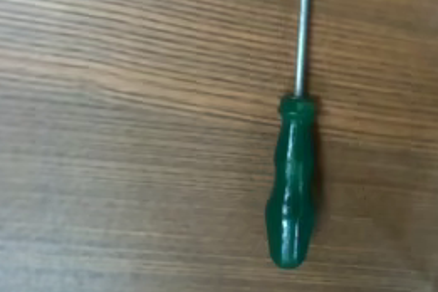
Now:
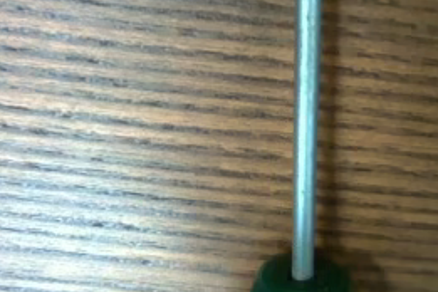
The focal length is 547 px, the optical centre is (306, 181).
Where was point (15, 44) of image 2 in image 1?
[204, 7]
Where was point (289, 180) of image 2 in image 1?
[291, 64]
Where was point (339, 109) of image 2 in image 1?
[310, 37]
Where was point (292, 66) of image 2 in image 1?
[295, 21]
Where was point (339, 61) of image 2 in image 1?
[311, 20]
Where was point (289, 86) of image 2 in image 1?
[294, 28]
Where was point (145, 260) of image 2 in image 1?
[233, 97]
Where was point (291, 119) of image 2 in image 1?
[294, 40]
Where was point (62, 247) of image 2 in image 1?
[202, 89]
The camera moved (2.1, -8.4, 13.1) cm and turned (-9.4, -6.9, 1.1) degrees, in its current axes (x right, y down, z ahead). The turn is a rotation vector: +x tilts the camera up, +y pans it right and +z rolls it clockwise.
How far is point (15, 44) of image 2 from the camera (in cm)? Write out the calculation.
Same point in image 1: (204, 7)
Lens distortion: small
With the camera's turn undone = (204, 7) rotated by (9.4, 6.9, -1.1) degrees = (262, -93)
Parallax in x = 262 - 15 = 247 px
Pixels from centre = 262 - 306 = -44 px
Depth = (focal length * move right - pixels from centre * move ahead) / parallax = (547 * 2.1 - (-44) * 13.1) / 247 = (1148.7 - (-576.4)) / 247 = 1725.1 / 247 = 7.0 cm
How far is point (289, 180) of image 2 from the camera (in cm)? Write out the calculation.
Same point in image 1: (291, 64)
Lens distortion: small
With the camera's turn undone = (291, 64) rotated by (9.4, 6.9, -1.1) degrees = (355, -35)
Parallax in y = -35 - 180 = -215 px
Pixels from centre = -35 - 181 = -216 px
Depth = (focal length * move down - pixels from centre * move ahead) / parallax = (547 * (-8.4) - (-216) * 13.1) / (-215) = (-4594.8 - (-2829.6)) / (-215) = -1765.2 / (-215) = 8.2 cm
